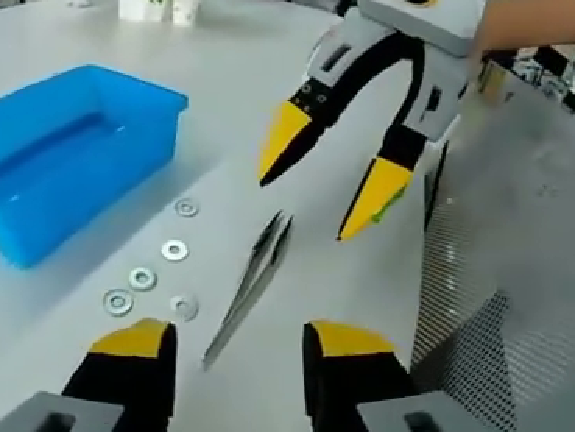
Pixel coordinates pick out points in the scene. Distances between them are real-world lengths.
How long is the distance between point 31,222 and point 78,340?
6.5cm

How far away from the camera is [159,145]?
222 mm

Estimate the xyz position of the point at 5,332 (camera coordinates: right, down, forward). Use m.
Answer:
(-0.135, 0.065, 0.112)

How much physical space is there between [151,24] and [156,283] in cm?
62.9

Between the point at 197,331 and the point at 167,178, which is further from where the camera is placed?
the point at 167,178

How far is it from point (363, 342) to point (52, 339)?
13.9cm

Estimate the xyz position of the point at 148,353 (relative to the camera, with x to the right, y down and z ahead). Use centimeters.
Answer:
(-3.9, 4.1, 8.4)

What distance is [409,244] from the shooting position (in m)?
0.25

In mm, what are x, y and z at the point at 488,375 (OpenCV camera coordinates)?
(123, 97, 154)

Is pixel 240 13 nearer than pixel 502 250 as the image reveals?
No

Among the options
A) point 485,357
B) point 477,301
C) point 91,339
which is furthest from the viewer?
point 477,301

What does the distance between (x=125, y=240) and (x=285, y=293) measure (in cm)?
10.0

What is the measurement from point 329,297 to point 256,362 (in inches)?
2.48

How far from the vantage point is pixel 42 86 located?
0.20 meters

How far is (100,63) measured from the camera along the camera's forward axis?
1.189ft

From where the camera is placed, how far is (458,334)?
194 mm

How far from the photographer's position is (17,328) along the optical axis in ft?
0.38

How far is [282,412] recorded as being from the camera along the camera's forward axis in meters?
0.14

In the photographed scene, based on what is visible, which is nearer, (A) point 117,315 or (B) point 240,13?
(A) point 117,315

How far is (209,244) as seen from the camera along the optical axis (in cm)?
19.9

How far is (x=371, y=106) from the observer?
47.1cm

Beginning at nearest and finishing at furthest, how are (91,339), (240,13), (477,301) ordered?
(91,339) < (477,301) < (240,13)

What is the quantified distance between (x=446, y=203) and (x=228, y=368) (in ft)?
0.86
